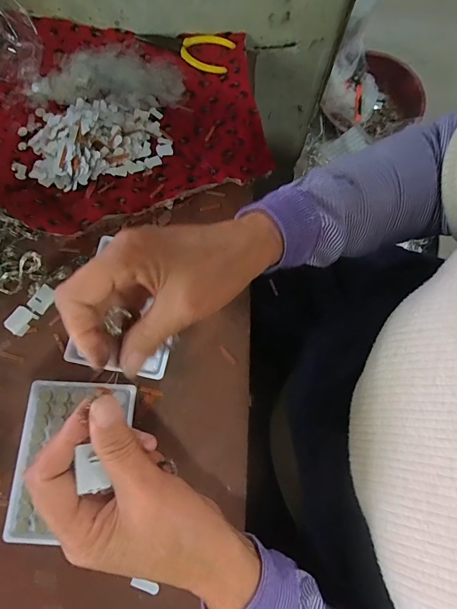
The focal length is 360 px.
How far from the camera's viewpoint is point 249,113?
0.425m

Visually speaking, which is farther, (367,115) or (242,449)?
(367,115)

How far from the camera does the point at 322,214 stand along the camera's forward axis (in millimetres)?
256

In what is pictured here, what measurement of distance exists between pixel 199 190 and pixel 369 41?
1471mm

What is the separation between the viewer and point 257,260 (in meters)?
0.238

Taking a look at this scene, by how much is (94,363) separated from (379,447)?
20.0 centimetres

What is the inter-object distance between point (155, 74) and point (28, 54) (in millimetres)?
154

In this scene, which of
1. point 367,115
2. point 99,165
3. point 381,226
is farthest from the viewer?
point 367,115

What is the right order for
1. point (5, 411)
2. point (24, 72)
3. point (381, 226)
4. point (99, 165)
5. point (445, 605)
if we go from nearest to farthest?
point (445, 605)
point (381, 226)
point (5, 411)
point (99, 165)
point (24, 72)

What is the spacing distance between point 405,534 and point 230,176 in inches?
13.81

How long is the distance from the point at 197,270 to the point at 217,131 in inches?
10.32

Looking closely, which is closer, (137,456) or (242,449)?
(137,456)

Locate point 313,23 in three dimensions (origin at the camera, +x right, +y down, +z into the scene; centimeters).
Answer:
(10.4, -34.4, 44.2)

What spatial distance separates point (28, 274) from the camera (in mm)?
363

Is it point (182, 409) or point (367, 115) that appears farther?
point (367, 115)

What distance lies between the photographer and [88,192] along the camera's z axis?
388mm

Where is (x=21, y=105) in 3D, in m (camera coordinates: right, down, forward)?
(-0.242, -0.234, 0.423)

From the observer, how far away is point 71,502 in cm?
20.1

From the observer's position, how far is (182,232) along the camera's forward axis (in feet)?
0.734

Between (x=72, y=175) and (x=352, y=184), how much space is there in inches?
11.43

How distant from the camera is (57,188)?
388 millimetres

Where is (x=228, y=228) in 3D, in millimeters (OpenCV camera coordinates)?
(0, -50, 234)

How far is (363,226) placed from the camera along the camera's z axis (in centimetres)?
29.1
